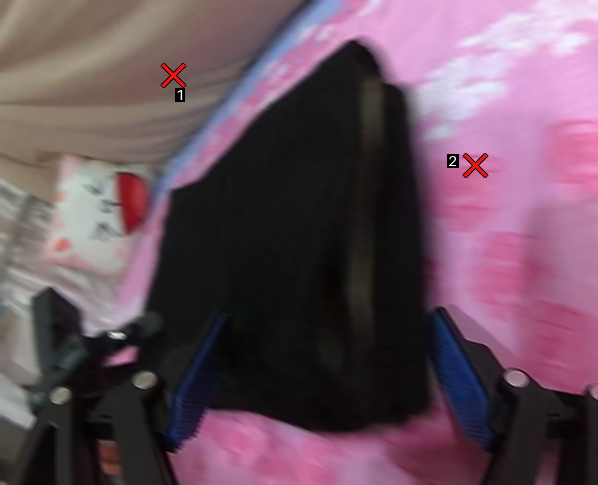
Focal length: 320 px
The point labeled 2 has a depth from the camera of 12.3 cm.
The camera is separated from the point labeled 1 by 52.3 cm.
